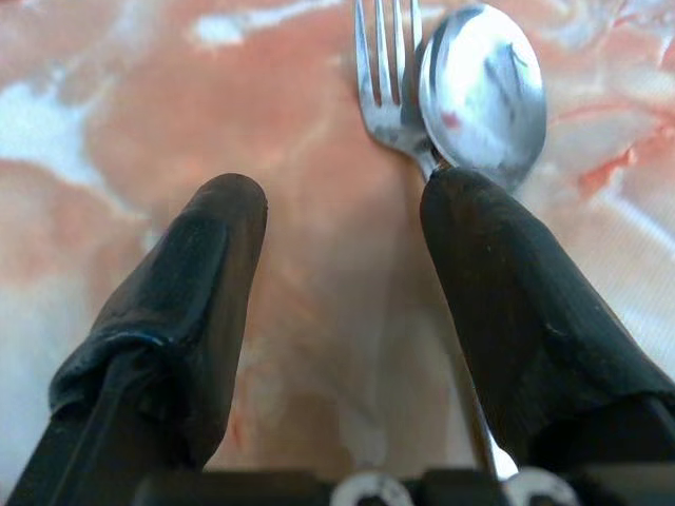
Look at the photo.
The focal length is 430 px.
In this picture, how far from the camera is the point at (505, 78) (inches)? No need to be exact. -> It's 5 inches away.
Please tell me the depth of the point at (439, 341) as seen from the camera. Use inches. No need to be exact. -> The point at (439, 341) sits about 4 inches away.
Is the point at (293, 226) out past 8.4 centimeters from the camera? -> Yes
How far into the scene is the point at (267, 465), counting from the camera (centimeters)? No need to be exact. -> It's about 9 centimeters away.
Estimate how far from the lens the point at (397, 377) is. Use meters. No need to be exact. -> It's 0.10 meters away.
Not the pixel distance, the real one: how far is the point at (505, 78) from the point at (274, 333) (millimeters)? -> Looks like 93 millimeters.
